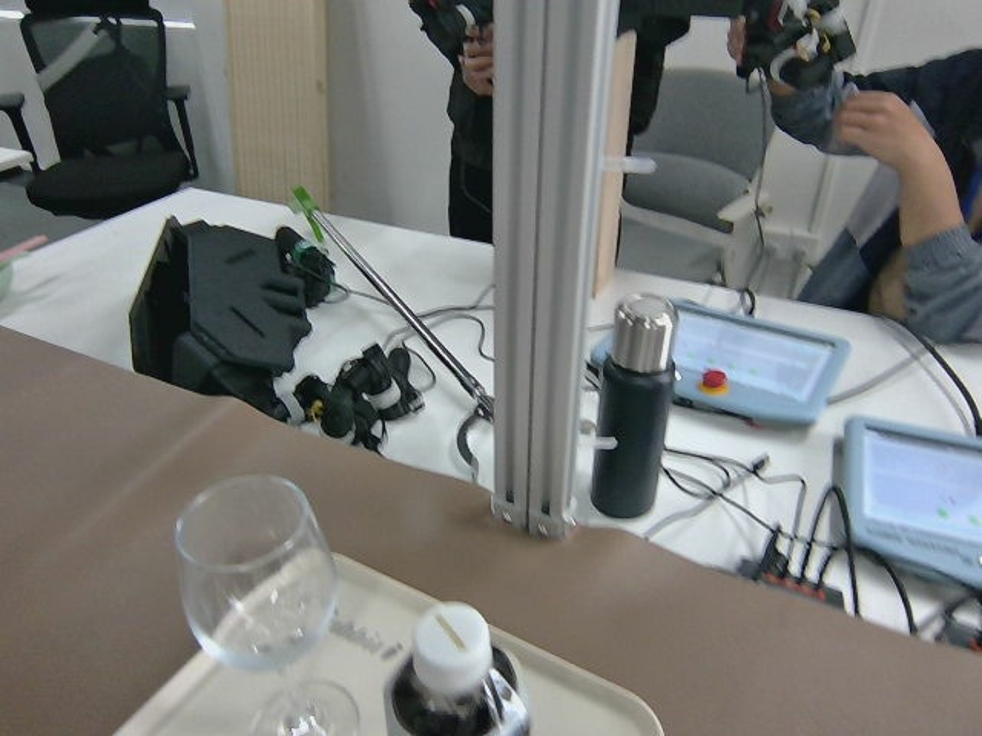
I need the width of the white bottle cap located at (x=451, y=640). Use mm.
about 38 millimeters
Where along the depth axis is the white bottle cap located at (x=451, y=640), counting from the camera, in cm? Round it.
about 35 centimeters
